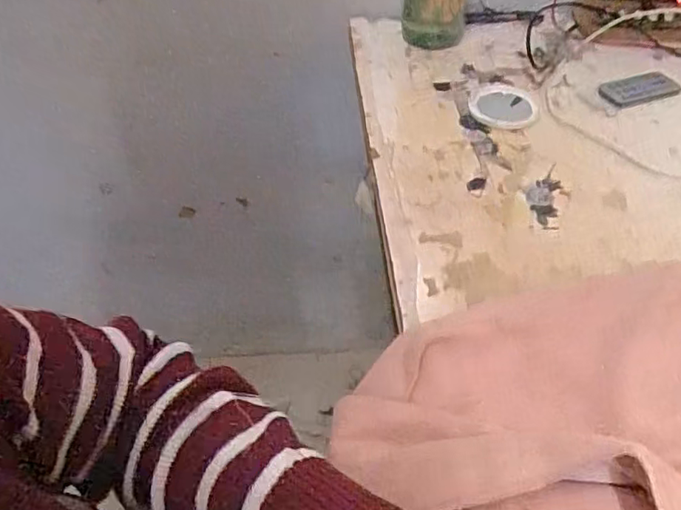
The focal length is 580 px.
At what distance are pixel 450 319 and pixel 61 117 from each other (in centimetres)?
74.5

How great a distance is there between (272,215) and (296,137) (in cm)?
19.6

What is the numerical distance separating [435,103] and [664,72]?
0.27 metres

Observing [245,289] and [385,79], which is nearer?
[385,79]

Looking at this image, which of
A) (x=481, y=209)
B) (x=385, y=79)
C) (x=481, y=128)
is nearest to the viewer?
(x=481, y=209)

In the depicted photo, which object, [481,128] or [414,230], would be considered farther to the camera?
[481,128]

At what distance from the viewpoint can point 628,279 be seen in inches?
16.28

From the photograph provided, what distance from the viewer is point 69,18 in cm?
78.2

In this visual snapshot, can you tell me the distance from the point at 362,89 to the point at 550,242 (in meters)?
0.28

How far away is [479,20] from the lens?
0.74 metres

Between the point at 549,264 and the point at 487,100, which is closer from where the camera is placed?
the point at 549,264

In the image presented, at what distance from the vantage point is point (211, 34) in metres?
0.77

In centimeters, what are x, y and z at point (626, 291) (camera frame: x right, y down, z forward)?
(20.3, 2.6, 40.7)

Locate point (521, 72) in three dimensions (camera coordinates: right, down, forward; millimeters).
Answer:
(211, -213, 664)

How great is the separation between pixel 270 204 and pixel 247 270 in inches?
6.79

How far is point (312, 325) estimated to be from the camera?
1203 millimetres

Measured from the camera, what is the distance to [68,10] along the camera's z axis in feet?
2.52

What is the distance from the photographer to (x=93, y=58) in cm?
83.0

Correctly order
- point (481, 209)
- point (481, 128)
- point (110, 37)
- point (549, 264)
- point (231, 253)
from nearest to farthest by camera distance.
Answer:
point (549, 264) → point (481, 209) → point (481, 128) → point (110, 37) → point (231, 253)

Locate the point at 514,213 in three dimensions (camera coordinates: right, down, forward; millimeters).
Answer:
(152, -36, 500)

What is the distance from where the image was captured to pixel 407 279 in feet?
1.49

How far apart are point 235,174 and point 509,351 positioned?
73.6 centimetres

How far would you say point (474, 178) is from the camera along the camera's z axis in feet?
1.74
